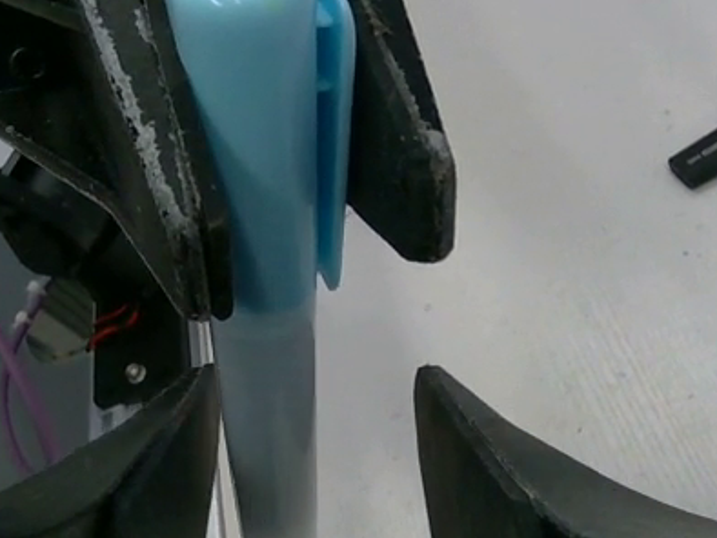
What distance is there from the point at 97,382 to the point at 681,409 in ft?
1.165

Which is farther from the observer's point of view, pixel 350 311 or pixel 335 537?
pixel 350 311

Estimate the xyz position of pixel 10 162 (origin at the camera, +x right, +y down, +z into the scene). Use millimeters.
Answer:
(-193, -59, 384)

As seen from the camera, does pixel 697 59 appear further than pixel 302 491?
Yes

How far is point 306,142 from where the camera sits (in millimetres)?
75

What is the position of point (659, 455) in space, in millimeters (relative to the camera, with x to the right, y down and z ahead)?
(142, 88, 345)

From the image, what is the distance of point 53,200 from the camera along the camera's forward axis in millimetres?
400

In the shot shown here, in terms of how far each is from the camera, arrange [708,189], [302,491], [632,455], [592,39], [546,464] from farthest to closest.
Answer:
[592,39]
[708,189]
[632,455]
[302,491]
[546,464]

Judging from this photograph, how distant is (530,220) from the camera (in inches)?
17.22

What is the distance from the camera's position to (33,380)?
1.671 ft

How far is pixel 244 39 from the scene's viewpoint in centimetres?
6.5

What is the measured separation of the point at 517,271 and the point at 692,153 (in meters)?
0.116

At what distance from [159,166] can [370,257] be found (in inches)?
15.78

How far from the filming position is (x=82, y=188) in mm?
95

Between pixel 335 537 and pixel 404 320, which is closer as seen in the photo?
pixel 335 537

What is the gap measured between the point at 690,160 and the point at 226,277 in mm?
396

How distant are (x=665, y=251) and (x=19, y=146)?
36.3 centimetres

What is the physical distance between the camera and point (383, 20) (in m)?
0.077

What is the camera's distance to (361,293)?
45.3cm

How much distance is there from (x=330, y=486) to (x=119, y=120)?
35.0 centimetres

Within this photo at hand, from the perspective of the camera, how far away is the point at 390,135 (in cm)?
7.6

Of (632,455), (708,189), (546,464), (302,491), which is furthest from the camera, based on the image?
(708,189)

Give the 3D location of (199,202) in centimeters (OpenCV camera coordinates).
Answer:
(-1.5, -0.6, 6.6)
